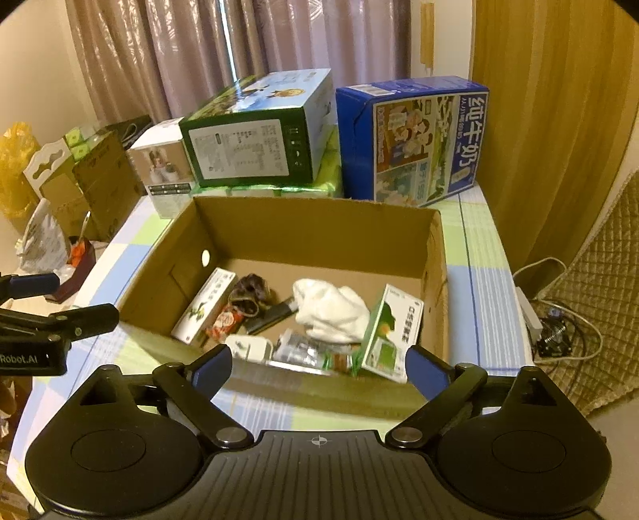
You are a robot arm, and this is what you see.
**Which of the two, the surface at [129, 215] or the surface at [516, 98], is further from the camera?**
surface at [129, 215]

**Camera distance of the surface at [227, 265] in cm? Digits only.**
48

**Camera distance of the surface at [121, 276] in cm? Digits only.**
51

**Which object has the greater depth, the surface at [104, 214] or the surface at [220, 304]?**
surface at [104, 214]

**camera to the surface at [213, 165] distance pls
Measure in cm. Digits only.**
46

